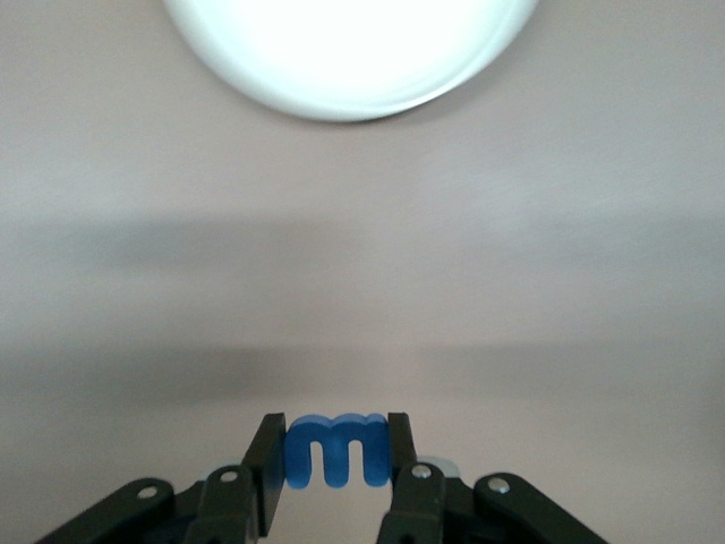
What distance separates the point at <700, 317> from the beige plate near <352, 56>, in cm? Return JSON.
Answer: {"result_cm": 26.7}
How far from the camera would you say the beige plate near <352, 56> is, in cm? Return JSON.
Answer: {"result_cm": 24.2}
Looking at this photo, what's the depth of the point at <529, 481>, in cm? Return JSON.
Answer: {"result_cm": 28.4}
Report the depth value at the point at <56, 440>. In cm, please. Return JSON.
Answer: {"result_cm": 27.3}
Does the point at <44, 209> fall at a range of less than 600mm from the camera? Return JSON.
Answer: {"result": true}
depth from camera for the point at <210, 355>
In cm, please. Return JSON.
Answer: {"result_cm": 27.0}
